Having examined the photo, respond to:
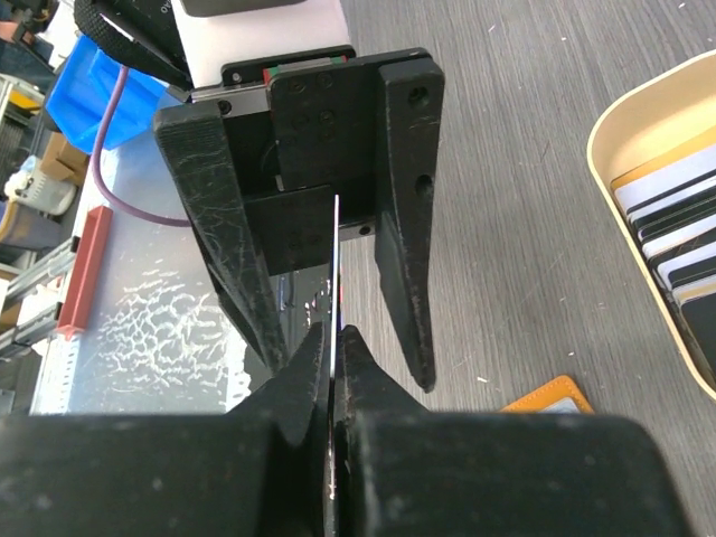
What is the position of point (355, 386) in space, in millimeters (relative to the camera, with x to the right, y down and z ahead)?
(-1, 22, 92)

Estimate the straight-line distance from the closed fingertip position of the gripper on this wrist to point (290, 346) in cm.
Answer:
29.1

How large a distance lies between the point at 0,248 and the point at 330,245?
399.6cm

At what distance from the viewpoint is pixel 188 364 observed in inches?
19.95

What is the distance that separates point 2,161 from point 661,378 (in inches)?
175.07

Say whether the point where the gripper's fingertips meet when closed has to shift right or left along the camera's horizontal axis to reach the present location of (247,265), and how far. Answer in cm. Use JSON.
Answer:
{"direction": "left", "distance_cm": 3.1}

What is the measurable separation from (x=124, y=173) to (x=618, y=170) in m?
0.74

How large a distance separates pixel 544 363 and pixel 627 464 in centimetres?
28.5

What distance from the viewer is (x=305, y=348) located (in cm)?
11.7

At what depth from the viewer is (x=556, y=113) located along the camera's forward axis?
1.151 feet

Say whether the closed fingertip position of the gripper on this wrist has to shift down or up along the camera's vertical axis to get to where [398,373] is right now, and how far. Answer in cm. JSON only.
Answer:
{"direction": "down", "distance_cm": 5.7}

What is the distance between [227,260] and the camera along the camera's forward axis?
17.0cm

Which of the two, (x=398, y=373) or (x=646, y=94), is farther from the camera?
(x=398, y=373)

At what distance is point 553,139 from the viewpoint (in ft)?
1.13

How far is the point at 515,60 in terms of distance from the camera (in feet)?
1.28

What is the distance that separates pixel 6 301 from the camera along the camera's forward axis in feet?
2.91

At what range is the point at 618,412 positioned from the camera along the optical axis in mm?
265

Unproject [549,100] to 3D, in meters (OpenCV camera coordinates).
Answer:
(0.140, -0.123, 0.358)

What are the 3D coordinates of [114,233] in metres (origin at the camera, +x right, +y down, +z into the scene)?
(-0.377, -0.055, 0.736)

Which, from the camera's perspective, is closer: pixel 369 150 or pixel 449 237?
pixel 369 150

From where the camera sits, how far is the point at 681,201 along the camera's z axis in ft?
0.82

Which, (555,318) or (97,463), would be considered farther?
(555,318)

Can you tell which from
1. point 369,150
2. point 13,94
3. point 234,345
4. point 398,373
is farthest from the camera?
point 13,94

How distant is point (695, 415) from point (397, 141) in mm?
209

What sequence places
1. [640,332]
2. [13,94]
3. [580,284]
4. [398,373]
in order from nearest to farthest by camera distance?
[640,332], [580,284], [398,373], [13,94]

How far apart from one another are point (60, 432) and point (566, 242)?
32.3cm

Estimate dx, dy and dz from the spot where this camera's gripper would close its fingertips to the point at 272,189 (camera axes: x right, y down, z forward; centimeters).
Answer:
(-2.6, -5.1, 4.2)
